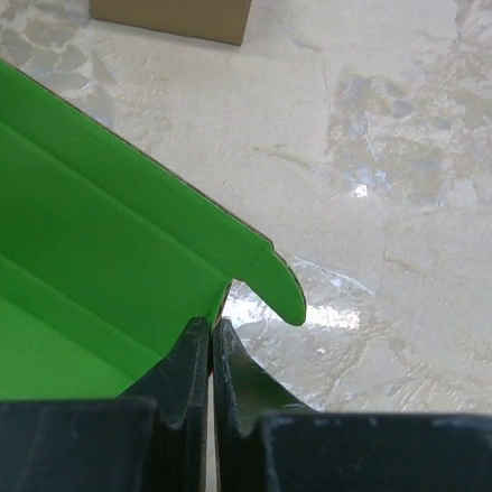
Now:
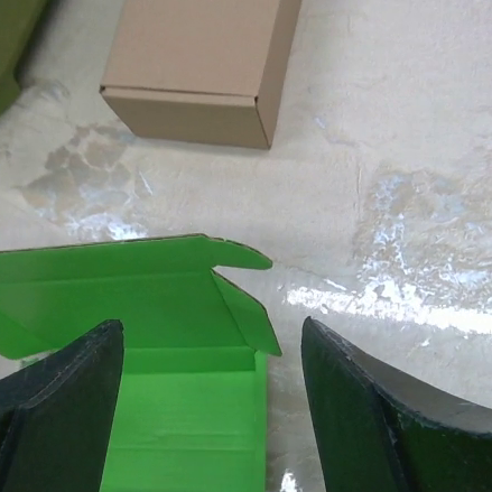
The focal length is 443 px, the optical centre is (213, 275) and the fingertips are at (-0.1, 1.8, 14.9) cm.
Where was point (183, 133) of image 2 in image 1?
[154, 16]
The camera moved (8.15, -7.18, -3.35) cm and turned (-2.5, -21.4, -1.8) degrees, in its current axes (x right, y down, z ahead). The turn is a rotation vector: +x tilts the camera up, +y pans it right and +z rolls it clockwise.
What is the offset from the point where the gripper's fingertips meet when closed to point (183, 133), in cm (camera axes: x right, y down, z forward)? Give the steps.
In image 1: (154, 16)
Lens distortion: small
Corrected for the turn = (154, 16) rotated by (2.5, 21.4, 1.8) degrees = (332, -17)
Parallax in y = -17 - 133 = -150 px
Pixels from centre = -17 - 275 = -292 px
Depth = (focal length * move down - pixels from centre * move ahead) / parallax = (443 * (-7.18) - (-292) * (-3.35)) / (-150) = (-3180.74 - 978.2) / (-150) = -4158.94 / (-150) = 27.7 cm
Right of the camera = (x - centre x) * depth / focal length = (183 - 213) * 27.7 / 443 = -1.9 cm
Down from the camera = (y - centre y) * depth / focal length = (133 - 275) * 27.7 / 443 = -8.9 cm
Offset = (right, down, depth) - fingertips = (-1.9, -8.9, 27.7) - (-0.1, 1.8, 14.9) = (-1.8, -10.7, 12.8) cm
Between the fingers? no
